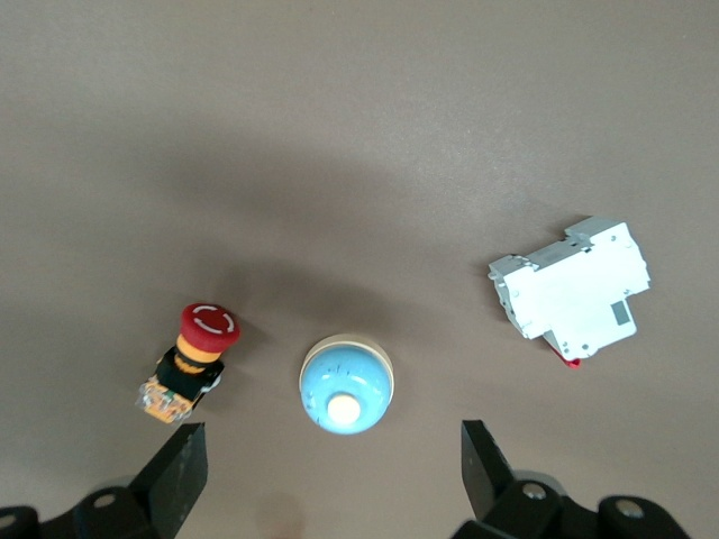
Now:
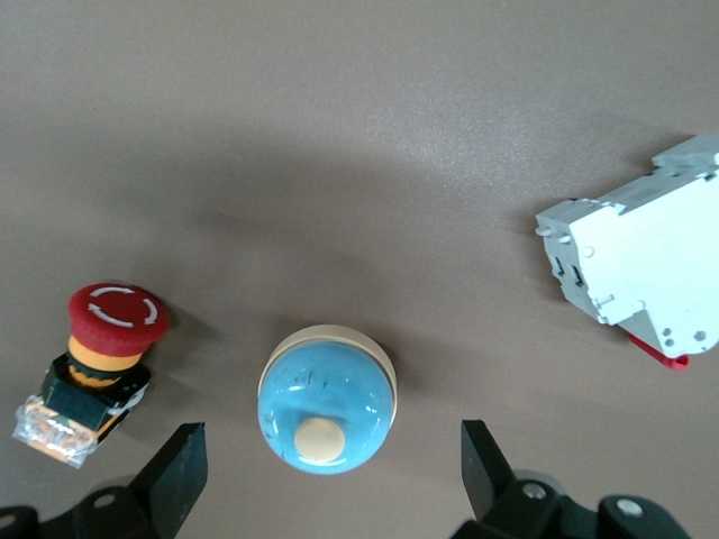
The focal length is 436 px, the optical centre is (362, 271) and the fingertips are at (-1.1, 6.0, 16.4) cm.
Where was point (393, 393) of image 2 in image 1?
[391, 380]
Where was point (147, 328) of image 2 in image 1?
[229, 334]
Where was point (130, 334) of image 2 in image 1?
[218, 338]
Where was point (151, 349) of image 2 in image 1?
[227, 348]
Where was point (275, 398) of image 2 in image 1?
[314, 382]
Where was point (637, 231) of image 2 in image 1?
[547, 281]
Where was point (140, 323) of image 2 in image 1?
[225, 331]
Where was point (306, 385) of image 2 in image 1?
[335, 374]
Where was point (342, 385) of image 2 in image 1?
[359, 374]
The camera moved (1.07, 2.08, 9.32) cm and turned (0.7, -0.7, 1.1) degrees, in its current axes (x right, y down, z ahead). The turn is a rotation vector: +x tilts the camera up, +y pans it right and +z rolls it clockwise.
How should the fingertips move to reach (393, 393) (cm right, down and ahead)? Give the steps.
Match in image 1: (391, 380)
Lens distortion: small
With the camera's turn undone = (391, 380) rotated by (-0.7, 0.7, -1.1) degrees = (399, 385)
Parallax in y = 385 - 393 = -8 px, too small to triangulate
Estimated depth ≈ 19.7 cm
Right of the camera = (x - centre x) · depth / focal length = (393 - 362) · 19.7 / 436 = 1.4 cm
Down from the camera = (y - centre y) · depth / focal length = (393 - 271) · 19.7 / 436 = 5.5 cm
Offset = (right, down, depth) - fingertips = (1.4, 5.5, 19.7) - (-1.1, 6.0, 16.4) = (2.5, -0.5, 3.3) cm
Between the fingers? no
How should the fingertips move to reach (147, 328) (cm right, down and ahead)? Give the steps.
Match in image 1: (229, 334)
Lens distortion: small
With the camera's turn undone = (229, 334) rotated by (-0.7, 0.7, -1.1) degrees = (236, 342)
Parallax in x = 236 - 147 = 89 px
Pixels from centre = 236 - 362 = -126 px
Depth = (focal length · move right - pixels from centre · move ahead) / parallax = (436 · 1.07 - (-126) · 9.32) / 89 = (466.52 - (-1174.32)) / 89 = 1640.84 / 89 = 18.4 cm
Right of the camera = (x - centre x) · depth / focal length = (147 - 362) · 18.4 / 436 = -9.1 cm
Down from the camera = (y - centre y) · depth / focal length = (328 - 271) · 18.4 / 436 = 2.4 cm
Offset = (right, down, depth) - fingertips = (-9.1, 2.4, 18.4) - (-1.1, 6.0, 16.4) = (-8.0, -3.6, 2.0) cm
Between the fingers? no
